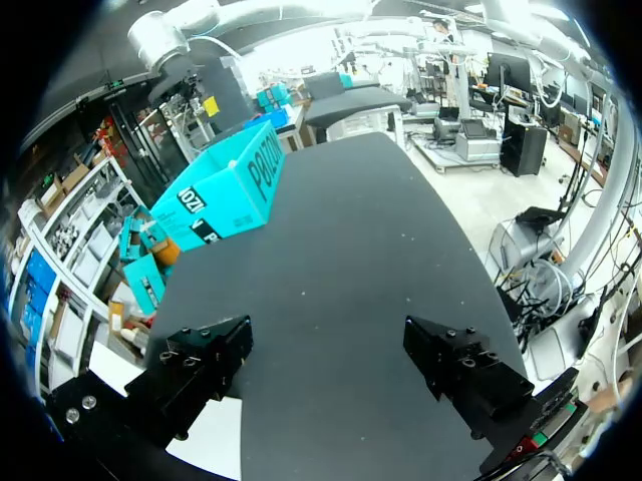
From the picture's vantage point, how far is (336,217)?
415mm

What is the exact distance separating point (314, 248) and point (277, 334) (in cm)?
16.3

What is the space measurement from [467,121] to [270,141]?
1.810 metres

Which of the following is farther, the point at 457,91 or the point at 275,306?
the point at 457,91

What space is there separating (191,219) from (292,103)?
2031 mm

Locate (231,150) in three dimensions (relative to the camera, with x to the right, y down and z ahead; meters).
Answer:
(-0.375, -0.370, 0.676)

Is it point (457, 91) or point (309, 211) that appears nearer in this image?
point (309, 211)

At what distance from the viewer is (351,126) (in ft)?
9.510

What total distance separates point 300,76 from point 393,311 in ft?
22.267

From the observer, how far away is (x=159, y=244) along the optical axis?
1.204 meters

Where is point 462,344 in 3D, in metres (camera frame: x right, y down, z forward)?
(0.053, 0.039, 0.067)

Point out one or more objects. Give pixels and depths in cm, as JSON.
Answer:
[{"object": "shoebox", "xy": [226, 195], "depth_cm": 38.9}]

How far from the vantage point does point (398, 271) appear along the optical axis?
0.985ft

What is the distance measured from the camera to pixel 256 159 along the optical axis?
45.7cm

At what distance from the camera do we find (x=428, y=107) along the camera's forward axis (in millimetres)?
2421

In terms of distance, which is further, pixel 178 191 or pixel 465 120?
pixel 465 120

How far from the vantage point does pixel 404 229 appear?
1.147 feet

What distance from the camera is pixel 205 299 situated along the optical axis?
1.185ft
